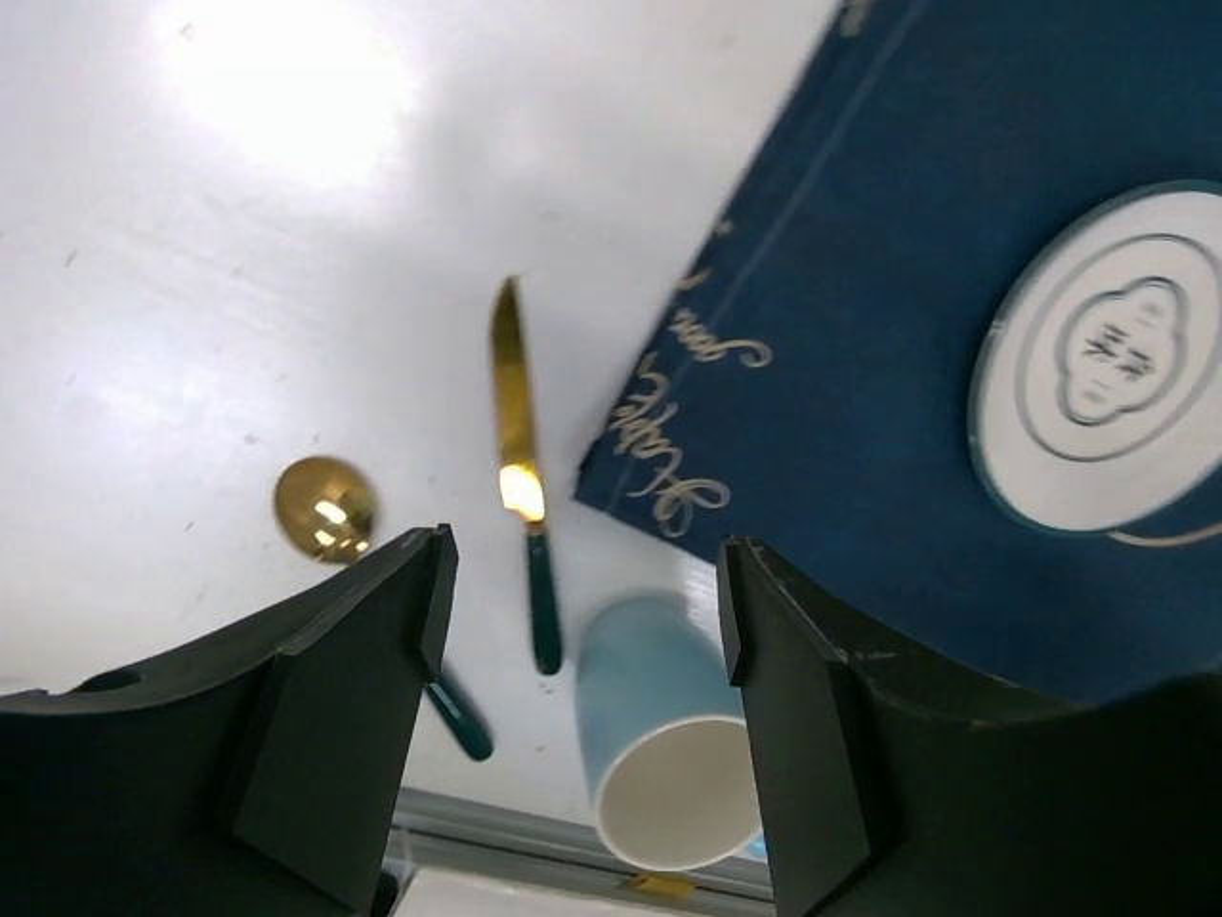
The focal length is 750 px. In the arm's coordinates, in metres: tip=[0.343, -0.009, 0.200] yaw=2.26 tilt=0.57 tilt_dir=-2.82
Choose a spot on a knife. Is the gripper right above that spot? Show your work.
Knife: pixel (516, 415)
Where the gripper would land: (500, 354)
Offset right in the image ≈ 0.006 m
Offset up in the image ≈ -0.027 m
Image right, in the arm's axes = (cos(yaw), sin(yaw)) = (cos(2.26), sin(2.26)) = (-0.636, 0.772)
Image up, in the arm's axes = (-sin(yaw), cos(yaw)) = (-0.772, -0.636)
Move = offset right × image right + offset up × image up = 0.006 × (-0.636, 0.772) + (-0.027) × (-0.772, -0.636) = (0.017, 0.022) m
New position = tip + move = (0.343, -0.009) + (0.017, 0.022) = (0.360, 0.013) m
Distance to move = √(0.017² + 0.022²) = 0.028 m
Lined up (within 0.02 m)? 0.028 ≥ 0.02, so no
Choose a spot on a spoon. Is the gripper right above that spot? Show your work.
Spoon: pixel (325, 497)
Where the gripper would land: (500, 354)
Offset right in the image ≈ -0.078 m
Offset up in the image ≈ -0.060 m
Image right, in the arm's axes = (cos(yaw), sin(yaw)) = (cos(2.26), sin(2.26)) = (-0.636, 0.772)
Image up, in the arm's axes = (-sin(yaw), cos(yaw)) = (-0.772, -0.636)
Move = offset right × image right + offset up × image up = -0.078 × (-0.636, 0.772) + (-0.060) × (-0.772, -0.636) = (0.096, -0.022) m
New position = tip + move = (0.343, -0.009) + (0.096, -0.022) = (0.439, -0.031) m
Distance to move = √(0.096² + (-0.022)²) = 0.098 m
Lined up (within 0.02 m)? 0.098 ≥ 0.02, so no
